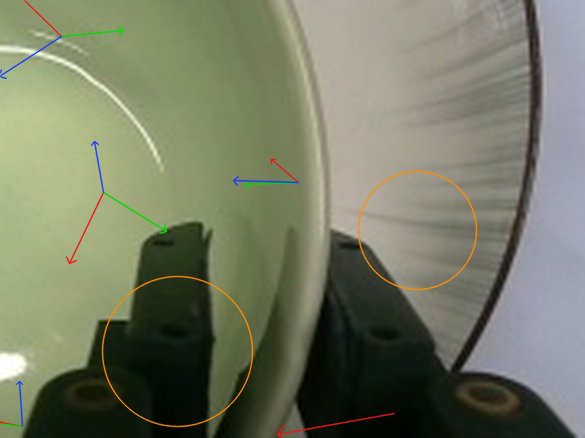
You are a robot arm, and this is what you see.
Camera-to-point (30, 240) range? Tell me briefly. Looks like 132 mm.
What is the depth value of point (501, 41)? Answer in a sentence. It's about 131 mm away.
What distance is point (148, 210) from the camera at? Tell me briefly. 133 mm or so.
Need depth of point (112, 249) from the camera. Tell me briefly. 133 mm or so.
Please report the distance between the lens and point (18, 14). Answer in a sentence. I'd estimate 127 mm.
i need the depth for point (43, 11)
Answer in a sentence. It's 125 mm away.
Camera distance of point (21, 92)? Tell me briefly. Roughly 133 mm from the viewpoint.
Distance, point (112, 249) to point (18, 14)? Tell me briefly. Around 47 mm.
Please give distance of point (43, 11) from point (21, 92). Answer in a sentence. My estimate is 17 mm.
